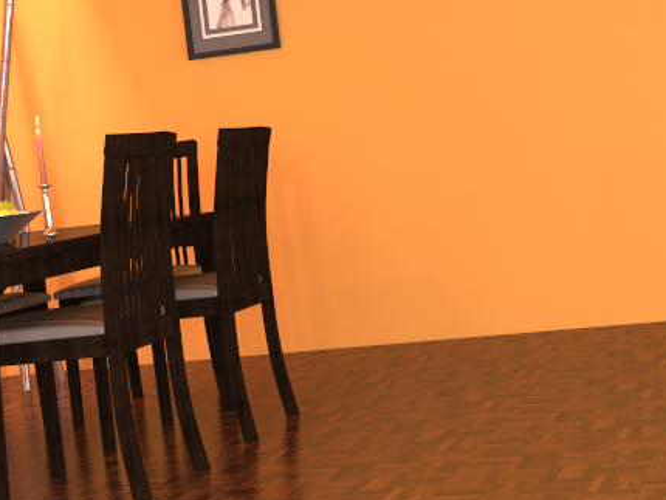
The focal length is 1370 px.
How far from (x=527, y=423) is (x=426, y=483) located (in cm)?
52

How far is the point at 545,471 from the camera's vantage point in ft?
9.34

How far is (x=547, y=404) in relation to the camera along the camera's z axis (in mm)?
3518

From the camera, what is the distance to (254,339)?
5158 millimetres

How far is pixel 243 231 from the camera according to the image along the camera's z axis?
146 inches

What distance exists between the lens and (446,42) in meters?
4.80

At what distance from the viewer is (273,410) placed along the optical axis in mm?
3975

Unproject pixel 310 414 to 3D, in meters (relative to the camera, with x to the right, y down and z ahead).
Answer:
(-0.06, 0.45, 3.85)

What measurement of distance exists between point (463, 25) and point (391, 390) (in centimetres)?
143

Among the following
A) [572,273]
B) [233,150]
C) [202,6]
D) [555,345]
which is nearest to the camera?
[233,150]

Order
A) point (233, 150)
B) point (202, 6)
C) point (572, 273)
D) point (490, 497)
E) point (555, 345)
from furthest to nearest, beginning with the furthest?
point (202, 6)
point (572, 273)
point (555, 345)
point (233, 150)
point (490, 497)

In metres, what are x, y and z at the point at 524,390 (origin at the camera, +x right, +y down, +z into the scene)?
(0.52, 0.38, 3.75)

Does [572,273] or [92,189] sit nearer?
[572,273]

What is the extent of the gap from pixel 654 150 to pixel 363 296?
117 centimetres

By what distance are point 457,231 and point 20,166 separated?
1.74m

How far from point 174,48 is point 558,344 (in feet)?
5.99

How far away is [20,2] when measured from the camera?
17.5 ft

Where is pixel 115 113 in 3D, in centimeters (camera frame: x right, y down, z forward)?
(-81, -51, 525)

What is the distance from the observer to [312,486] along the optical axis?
9.88 feet

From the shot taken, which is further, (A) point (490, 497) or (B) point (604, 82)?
(B) point (604, 82)

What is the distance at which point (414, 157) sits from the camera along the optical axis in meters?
4.88

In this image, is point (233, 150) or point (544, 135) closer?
point (233, 150)

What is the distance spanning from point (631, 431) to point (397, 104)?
81.3 inches
